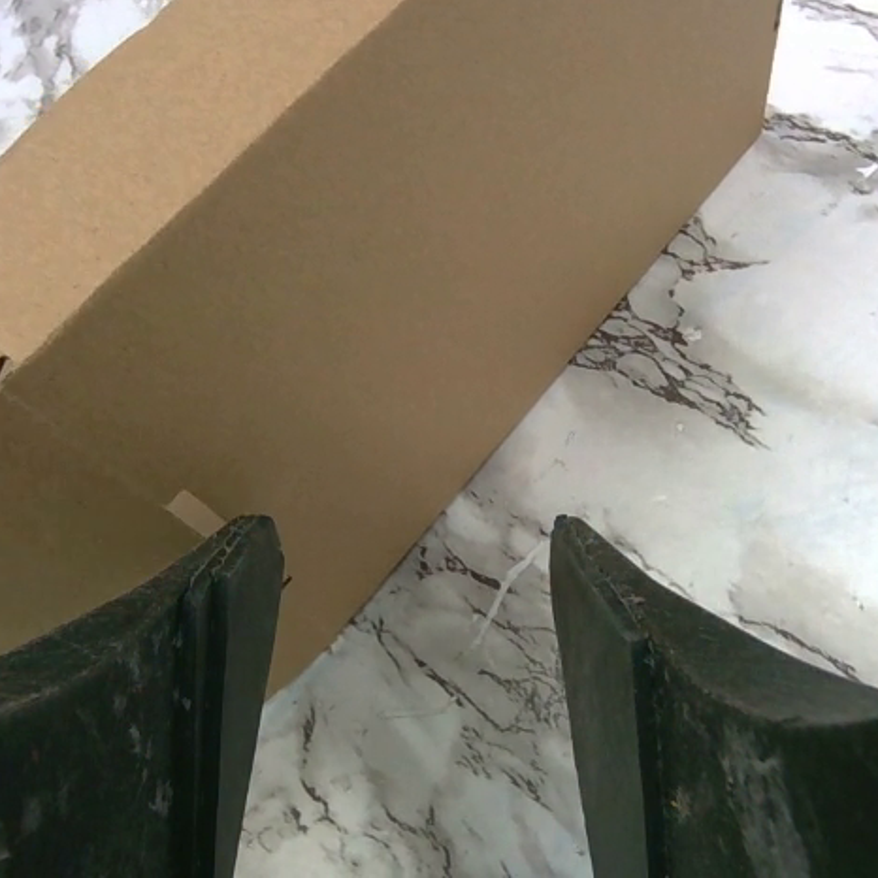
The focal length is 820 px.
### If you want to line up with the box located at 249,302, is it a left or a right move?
left

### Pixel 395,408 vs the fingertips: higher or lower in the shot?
higher

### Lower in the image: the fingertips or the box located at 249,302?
the fingertips

